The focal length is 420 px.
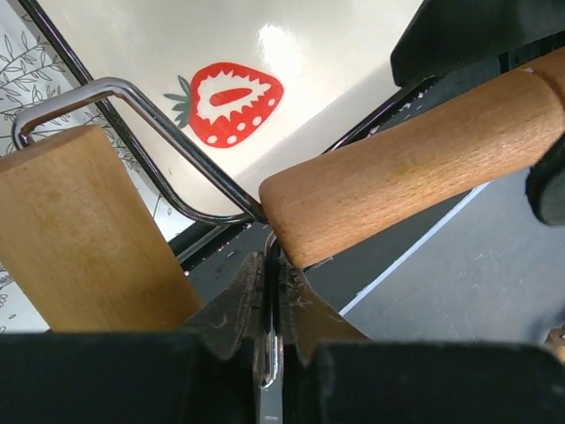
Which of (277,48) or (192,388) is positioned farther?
(277,48)

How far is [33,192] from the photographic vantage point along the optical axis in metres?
0.097

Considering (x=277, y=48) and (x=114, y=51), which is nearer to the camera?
(x=114, y=51)

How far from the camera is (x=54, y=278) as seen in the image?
0.104 meters

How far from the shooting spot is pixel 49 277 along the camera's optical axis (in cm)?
10.4

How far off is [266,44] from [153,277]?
164 mm

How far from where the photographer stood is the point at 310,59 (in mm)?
251

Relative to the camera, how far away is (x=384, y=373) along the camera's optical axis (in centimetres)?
3.2

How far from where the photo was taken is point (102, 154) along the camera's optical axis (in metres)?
0.108

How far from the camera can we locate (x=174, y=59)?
20.9 cm

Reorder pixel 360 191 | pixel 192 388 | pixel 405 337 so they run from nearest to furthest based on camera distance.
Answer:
pixel 192 388 → pixel 360 191 → pixel 405 337

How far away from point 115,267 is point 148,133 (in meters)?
0.123

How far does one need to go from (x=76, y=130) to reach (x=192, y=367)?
3.66 inches

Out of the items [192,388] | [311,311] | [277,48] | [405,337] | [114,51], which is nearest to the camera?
[192,388]

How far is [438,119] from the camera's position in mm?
118

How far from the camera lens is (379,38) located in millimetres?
273

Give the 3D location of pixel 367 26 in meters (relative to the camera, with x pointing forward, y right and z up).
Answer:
(0.265, 0.054, 0.118)

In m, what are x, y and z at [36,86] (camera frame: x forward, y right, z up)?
(0.183, -0.110, 0.056)

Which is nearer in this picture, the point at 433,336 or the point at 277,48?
the point at 277,48

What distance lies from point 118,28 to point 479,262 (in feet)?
1.319

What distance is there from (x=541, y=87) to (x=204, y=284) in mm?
211

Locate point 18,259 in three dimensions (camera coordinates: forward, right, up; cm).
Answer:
(10.2, -6.6, -1.2)
